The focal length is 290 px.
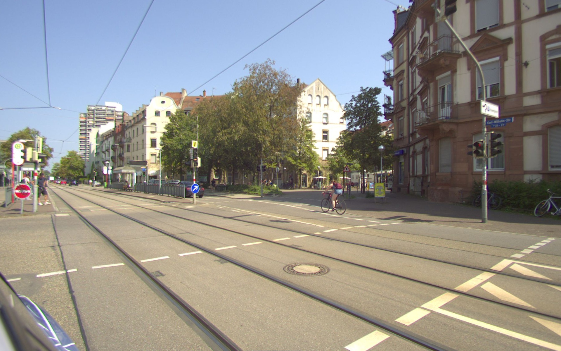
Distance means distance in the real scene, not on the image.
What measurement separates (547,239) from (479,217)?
3.98 meters

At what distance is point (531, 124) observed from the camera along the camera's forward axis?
14.1 m

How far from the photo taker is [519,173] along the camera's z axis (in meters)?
14.3

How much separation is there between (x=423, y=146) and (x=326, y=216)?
14.4m

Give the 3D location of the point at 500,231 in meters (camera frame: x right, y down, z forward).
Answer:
(7.02, 1.73, 9.12)

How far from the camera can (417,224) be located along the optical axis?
34.9 ft

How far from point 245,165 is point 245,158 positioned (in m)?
0.78

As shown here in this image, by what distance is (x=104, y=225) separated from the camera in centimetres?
978

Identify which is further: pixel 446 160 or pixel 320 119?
pixel 320 119

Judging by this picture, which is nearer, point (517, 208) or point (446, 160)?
point (517, 208)

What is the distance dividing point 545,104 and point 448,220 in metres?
8.12

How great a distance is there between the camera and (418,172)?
2476cm

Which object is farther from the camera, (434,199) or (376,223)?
(434,199)

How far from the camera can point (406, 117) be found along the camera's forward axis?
91.5ft

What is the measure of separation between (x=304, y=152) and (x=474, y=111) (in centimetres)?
3214

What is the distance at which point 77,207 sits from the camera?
16717mm

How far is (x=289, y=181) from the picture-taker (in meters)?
57.3

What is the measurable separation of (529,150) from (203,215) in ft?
51.7

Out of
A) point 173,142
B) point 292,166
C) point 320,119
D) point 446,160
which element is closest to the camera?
point 446,160

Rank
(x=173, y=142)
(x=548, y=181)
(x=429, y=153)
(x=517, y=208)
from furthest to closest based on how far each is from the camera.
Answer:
(x=173, y=142), (x=429, y=153), (x=517, y=208), (x=548, y=181)

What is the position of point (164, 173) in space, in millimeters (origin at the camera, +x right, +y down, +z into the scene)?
(-24447, -193, 63728)

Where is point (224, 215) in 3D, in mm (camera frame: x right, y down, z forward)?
(-2243, 1710, 12591)

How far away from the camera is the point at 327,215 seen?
13.3m
